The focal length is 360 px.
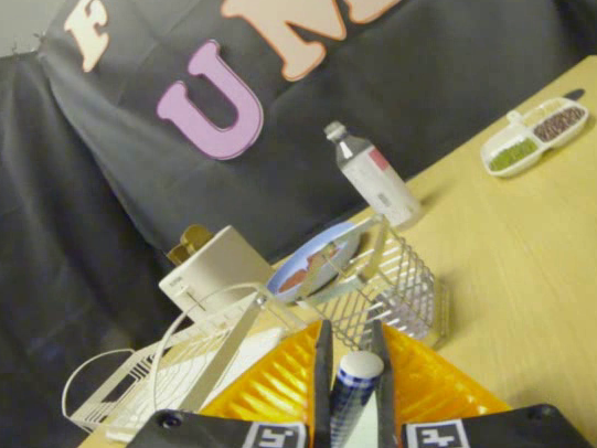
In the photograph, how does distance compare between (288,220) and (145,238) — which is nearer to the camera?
(288,220)

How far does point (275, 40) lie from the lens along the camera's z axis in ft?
2.663

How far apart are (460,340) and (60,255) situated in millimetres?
1128

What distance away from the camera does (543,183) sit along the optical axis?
32.1 cm

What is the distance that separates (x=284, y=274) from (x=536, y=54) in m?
0.746

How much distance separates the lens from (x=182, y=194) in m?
1.155

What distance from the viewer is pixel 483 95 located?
0.675 meters

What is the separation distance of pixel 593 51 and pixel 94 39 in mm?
1572

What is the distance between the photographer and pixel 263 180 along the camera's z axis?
3.424ft

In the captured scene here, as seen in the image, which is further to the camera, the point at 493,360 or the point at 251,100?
the point at 251,100

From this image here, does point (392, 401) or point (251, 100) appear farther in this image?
point (251, 100)

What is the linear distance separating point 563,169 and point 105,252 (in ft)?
3.969

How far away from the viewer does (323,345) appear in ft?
0.414

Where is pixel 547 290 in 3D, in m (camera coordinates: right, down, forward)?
(0.170, 0.060, 0.206)

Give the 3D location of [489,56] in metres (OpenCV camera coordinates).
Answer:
(0.402, -0.409, 0.618)

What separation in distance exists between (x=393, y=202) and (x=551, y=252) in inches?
11.06

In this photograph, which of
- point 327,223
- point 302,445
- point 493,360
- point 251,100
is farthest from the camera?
point 327,223

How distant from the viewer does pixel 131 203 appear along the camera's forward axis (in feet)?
3.956

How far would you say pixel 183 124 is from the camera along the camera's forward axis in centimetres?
104.6

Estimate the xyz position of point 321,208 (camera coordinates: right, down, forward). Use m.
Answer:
(0.065, -0.051, 1.025)

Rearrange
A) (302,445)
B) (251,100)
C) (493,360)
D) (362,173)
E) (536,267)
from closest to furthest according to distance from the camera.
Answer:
1. (302,445)
2. (493,360)
3. (536,267)
4. (362,173)
5. (251,100)

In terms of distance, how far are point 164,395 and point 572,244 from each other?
585 mm

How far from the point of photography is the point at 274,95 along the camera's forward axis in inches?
35.20
